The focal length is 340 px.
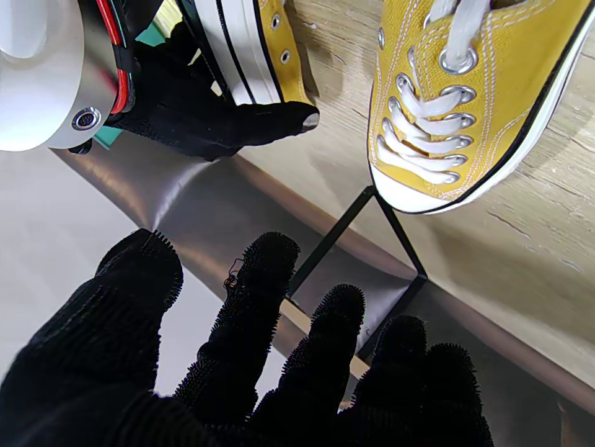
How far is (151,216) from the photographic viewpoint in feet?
2.01

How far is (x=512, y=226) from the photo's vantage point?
276 mm

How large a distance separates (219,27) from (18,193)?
0.66 metres

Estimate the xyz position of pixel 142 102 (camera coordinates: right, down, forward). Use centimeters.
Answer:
(-8.4, -6.5, 17.9)

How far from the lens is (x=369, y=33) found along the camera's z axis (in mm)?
210

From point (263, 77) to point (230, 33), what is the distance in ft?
0.12

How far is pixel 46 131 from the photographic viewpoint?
0.13 meters

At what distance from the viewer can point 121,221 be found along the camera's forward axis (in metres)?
0.61

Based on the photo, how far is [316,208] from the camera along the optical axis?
561 millimetres

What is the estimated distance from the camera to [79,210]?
2.016 feet

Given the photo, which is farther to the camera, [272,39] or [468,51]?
[272,39]

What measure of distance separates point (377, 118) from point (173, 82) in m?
0.11

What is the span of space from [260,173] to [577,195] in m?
0.46

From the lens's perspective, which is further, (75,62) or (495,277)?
(495,277)

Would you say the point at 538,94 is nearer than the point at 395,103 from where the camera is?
Yes

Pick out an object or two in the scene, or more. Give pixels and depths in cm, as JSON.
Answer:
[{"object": "yellow shoe", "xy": [467, 106], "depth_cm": 13.7}]

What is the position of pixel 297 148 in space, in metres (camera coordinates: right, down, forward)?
(-0.001, -0.092, 0.425)

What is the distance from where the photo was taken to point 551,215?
9.39 inches
